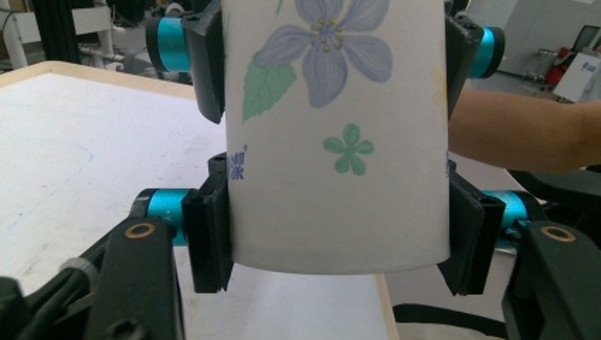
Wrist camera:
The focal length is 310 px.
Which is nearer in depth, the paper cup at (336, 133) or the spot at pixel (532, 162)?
Between the paper cup at (336, 133) and the spot at pixel (532, 162), the lens is nearest to the paper cup at (336, 133).

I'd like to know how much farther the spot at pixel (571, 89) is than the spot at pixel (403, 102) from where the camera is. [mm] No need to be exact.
Taking the spot at pixel (403, 102) as the reference, the spot at pixel (571, 89) is farther away by 3557 mm.

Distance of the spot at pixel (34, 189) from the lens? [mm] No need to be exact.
The camera is separated from the spot at pixel (34, 189) by 279 mm.

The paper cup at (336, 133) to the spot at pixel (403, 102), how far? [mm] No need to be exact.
The paper cup at (336, 133) and the spot at pixel (403, 102) sit about 18 mm from each other.

